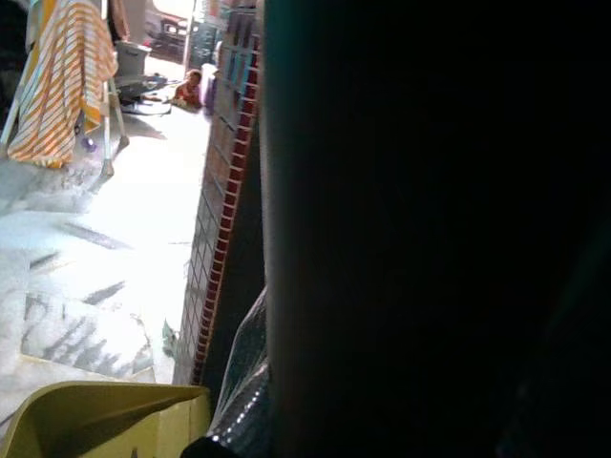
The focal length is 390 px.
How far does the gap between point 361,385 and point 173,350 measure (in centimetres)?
111.7

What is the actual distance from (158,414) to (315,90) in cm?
66.2

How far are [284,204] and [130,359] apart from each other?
3.718 ft

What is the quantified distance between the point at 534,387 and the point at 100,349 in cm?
118.2

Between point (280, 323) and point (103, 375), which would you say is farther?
point (103, 375)

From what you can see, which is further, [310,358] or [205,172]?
[205,172]

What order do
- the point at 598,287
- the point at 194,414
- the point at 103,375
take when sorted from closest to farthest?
1. the point at 598,287
2. the point at 194,414
3. the point at 103,375

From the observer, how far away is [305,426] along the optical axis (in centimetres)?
6.7

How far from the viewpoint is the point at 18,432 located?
0.46 metres

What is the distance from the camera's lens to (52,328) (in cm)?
106.2

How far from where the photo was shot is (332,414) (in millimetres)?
67

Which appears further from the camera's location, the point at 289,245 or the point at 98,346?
the point at 98,346

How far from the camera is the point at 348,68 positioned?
0.06 metres

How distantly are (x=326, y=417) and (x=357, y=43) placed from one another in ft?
0.20

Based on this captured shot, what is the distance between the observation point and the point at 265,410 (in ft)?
0.21

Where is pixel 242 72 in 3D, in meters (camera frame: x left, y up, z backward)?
(0.076, 0.183, -0.467)

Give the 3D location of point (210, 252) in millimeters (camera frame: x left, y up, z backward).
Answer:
(145, -43, -589)

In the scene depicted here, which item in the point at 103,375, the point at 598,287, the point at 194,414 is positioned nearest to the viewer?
the point at 598,287

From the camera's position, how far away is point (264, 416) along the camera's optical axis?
6.5cm

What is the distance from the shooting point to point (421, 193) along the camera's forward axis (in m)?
0.06

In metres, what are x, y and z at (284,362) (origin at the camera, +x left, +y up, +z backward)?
(0.004, -0.025, -0.070)

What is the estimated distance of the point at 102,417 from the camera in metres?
0.55

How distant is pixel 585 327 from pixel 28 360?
47.57 inches
